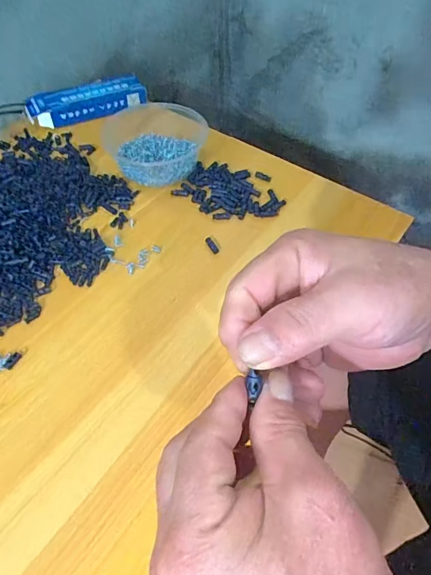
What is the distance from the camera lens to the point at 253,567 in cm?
13.7

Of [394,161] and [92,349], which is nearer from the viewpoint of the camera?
[92,349]

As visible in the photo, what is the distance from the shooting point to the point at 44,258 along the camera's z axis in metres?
0.484

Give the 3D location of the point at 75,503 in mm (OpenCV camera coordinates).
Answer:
(-114, 177, 343)

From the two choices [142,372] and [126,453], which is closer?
[126,453]

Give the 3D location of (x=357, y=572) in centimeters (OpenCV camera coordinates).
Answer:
(4.7, 9.5, 14.0)

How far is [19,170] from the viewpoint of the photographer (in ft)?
1.861

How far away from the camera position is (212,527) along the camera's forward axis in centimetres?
14.1

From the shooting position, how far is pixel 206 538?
14.0 centimetres

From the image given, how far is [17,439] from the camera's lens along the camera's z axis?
37.0 centimetres

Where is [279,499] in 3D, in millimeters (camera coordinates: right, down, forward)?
(23, 76, 150)

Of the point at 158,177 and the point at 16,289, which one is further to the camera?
the point at 158,177

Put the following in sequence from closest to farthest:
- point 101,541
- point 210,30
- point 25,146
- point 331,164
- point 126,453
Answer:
point 101,541
point 126,453
point 25,146
point 210,30
point 331,164

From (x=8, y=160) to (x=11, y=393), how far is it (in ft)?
1.154

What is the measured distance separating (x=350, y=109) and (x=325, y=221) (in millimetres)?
410

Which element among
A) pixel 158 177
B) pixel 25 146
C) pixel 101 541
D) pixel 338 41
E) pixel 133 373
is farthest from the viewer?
pixel 338 41

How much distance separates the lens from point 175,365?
1.362 ft

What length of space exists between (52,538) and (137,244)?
30.8cm

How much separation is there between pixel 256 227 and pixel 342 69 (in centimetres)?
47.4

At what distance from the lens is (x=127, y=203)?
0.553 metres

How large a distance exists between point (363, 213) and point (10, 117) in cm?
54.9

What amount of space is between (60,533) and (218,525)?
253 millimetres

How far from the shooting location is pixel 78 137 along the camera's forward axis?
2.040ft
